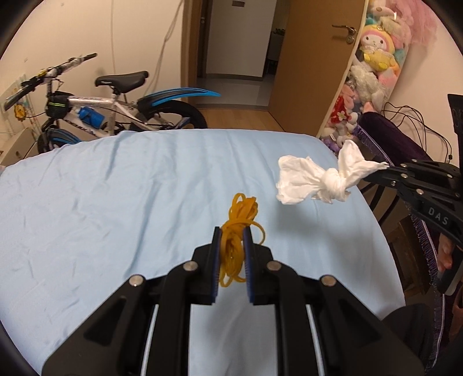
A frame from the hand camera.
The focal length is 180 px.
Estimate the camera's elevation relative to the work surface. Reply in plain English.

The camera is 25.7 cm above the work surface.

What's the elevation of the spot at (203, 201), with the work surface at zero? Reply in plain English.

Measured up from the work surface, the spot at (203, 201) is at 0.0 cm.

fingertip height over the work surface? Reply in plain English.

The tool tip's height over the work surface is 13.5 cm.

